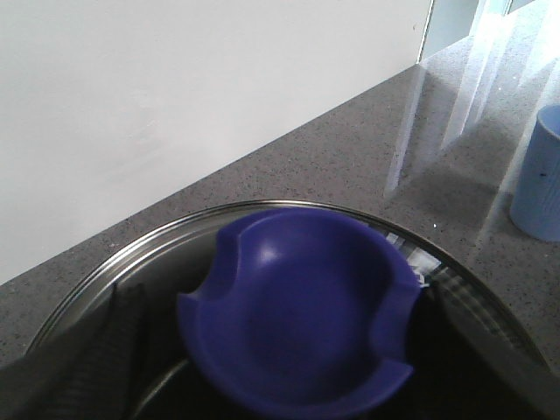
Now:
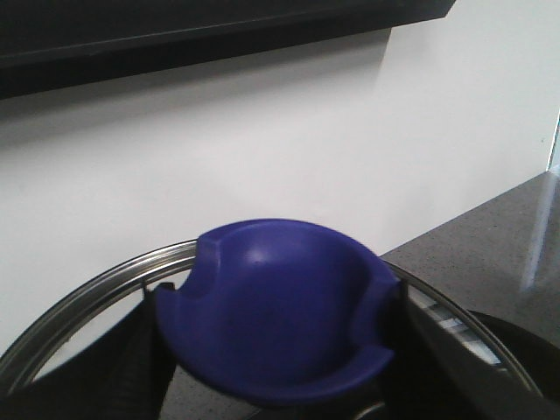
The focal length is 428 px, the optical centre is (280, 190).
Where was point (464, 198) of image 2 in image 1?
[332, 91]
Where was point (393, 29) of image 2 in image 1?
out of view
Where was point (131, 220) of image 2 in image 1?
out of view
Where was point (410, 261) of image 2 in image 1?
[270, 164]
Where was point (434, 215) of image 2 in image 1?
[299, 112]
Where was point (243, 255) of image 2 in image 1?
moved
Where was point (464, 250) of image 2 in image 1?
[329, 149]
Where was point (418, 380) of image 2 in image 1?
on the gripper
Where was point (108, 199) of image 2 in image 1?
out of view
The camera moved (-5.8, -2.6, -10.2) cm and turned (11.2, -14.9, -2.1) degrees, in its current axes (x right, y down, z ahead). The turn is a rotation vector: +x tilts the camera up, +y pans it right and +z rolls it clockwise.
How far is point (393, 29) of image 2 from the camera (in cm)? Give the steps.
In image 1: out of view, so can't triangulate
Depth by eye ≈ 46.0 cm
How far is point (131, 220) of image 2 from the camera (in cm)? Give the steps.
In image 1: out of view, so can't triangulate
Depth by eye ≈ 36.7 cm
